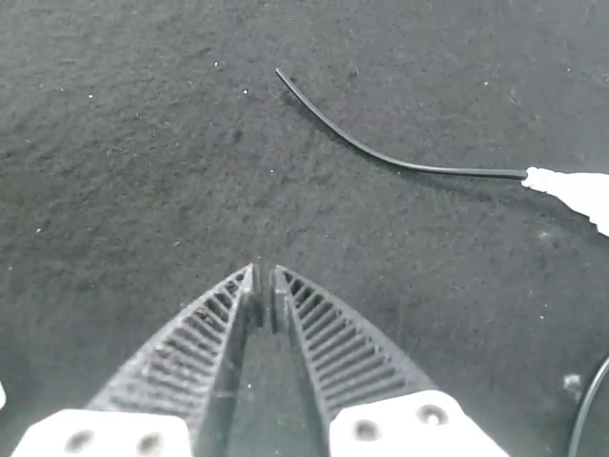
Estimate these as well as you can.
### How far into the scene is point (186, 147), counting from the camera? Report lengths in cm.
The depth is 20.2 cm.

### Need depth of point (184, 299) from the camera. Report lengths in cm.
It's roughly 17.9 cm from the lens.

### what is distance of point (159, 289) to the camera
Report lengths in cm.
It's 18.0 cm away.

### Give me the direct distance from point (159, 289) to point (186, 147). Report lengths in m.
roughly 0.067 m

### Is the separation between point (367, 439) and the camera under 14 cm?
yep

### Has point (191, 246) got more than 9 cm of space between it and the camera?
yep

